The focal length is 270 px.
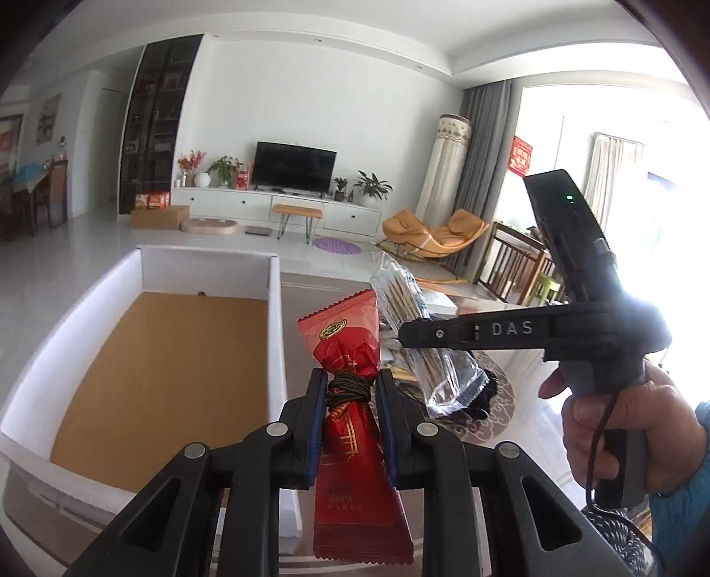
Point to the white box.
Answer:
(275,318)

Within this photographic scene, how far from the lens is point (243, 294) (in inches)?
21.22

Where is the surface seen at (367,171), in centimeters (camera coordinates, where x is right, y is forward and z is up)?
(22.7, 283.9, 156.5)

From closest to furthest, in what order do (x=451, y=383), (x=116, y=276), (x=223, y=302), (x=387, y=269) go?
1. (x=451, y=383)
2. (x=387, y=269)
3. (x=116, y=276)
4. (x=223, y=302)

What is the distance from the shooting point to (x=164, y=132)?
2.082 meters

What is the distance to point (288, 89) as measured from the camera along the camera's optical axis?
88.97 inches

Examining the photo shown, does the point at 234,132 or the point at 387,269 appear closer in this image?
the point at 387,269

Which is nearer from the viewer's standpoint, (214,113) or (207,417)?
(207,417)

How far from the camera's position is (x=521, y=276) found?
2.165 m

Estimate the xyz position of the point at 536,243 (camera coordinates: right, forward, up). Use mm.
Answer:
(1613, 1889, 556)

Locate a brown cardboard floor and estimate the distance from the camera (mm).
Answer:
(155, 377), 313 mm

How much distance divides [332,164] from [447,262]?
1687 millimetres

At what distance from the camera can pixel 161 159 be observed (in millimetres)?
2233

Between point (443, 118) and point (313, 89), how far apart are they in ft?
4.889

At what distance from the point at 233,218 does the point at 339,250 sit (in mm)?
1231

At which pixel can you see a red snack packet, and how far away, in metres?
(353,459), 0.088 metres

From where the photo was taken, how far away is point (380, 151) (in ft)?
9.024

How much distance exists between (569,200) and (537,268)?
2305 millimetres

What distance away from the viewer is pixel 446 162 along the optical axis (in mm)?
2563

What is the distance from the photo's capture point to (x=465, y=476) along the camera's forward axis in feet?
0.180
